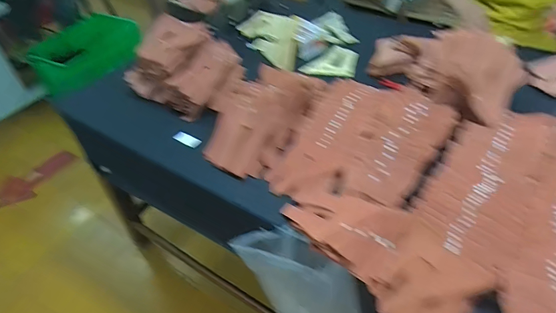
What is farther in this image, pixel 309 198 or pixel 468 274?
pixel 309 198

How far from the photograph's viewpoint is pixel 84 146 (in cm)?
123.2

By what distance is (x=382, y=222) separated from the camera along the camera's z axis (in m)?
0.739

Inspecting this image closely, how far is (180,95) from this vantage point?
1.049 metres

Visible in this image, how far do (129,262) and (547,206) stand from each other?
1502mm

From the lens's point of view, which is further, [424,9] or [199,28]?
[424,9]

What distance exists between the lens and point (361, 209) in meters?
0.756

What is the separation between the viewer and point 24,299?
1.607 metres

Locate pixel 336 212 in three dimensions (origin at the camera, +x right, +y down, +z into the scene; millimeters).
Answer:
(115, 110, 756)

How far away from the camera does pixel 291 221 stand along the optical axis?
0.794 metres

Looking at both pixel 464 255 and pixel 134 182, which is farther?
pixel 134 182

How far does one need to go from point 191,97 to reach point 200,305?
846 millimetres

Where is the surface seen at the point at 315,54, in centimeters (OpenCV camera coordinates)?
(12.0, -33.1, 125.0)

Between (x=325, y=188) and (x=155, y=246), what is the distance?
102.9 cm

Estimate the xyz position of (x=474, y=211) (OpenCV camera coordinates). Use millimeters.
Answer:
(368, 103, 722)

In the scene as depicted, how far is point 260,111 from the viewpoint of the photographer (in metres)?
0.966

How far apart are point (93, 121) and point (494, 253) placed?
1057mm

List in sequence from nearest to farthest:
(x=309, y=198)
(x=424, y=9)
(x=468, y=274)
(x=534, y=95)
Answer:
(x=468, y=274) → (x=309, y=198) → (x=534, y=95) → (x=424, y=9)

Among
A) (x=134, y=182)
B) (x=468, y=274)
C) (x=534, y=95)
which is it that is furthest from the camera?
(x=134, y=182)

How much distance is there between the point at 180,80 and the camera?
1074mm

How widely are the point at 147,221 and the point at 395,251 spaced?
114.5 centimetres

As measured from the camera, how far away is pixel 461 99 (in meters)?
0.913

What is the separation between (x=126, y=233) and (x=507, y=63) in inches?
59.77
